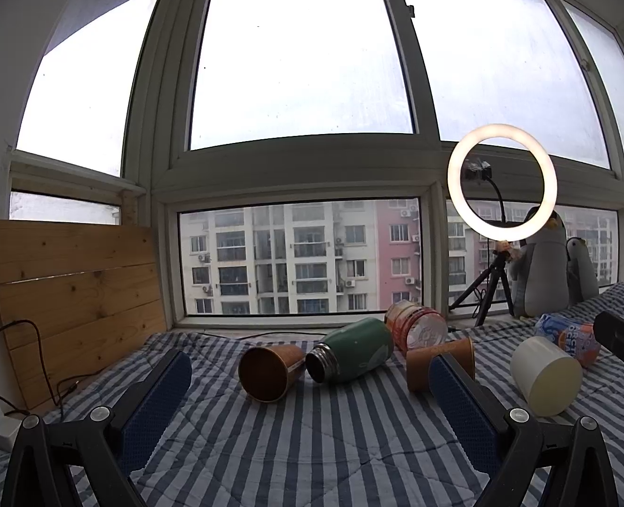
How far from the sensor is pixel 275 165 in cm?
65.7

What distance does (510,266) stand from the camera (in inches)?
24.28

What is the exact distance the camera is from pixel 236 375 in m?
0.40

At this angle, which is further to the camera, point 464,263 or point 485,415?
point 464,263

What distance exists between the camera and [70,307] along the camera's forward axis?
14.21 inches

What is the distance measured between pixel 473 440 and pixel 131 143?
0.85 m

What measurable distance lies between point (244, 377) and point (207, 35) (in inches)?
37.52

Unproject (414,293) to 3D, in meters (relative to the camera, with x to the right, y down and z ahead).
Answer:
(0.265, 0.102, 0.710)

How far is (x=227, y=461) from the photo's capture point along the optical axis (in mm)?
209

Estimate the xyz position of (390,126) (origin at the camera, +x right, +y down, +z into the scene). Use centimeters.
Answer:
(19.7, -32.1, 66.1)

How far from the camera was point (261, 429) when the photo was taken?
0.877 ft

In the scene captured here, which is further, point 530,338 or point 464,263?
point 464,263

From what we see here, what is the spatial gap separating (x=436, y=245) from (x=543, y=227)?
305 mm

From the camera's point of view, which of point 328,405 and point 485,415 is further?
point 328,405

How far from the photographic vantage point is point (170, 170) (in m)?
0.67

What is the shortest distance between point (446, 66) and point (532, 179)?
1.360ft

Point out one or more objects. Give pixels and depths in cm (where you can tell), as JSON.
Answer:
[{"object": "wooden board", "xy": [74, 294], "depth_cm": 37.6}, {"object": "striped blanket", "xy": [309, 463], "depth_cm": 21.0}, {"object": "clear plastic jar", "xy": [417, 331]}, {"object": "green flask", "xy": [351, 355], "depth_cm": 36.9}]

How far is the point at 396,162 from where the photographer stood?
25.03 inches
